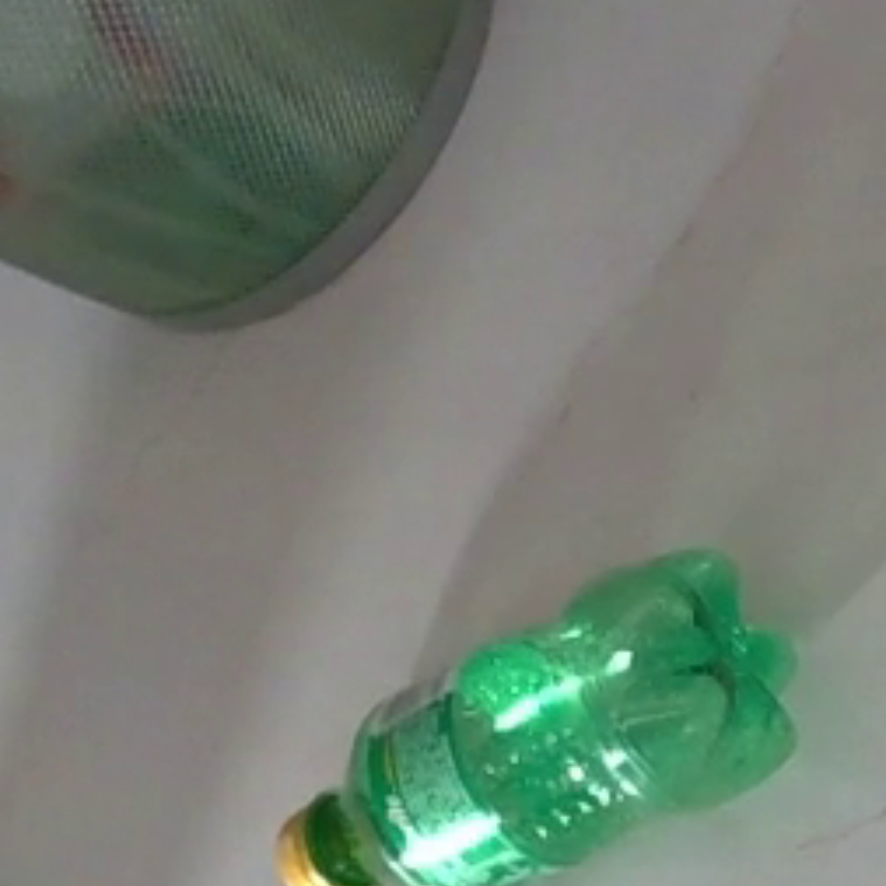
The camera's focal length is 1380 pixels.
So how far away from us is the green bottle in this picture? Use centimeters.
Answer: 32.0
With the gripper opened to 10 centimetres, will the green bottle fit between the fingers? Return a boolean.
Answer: True
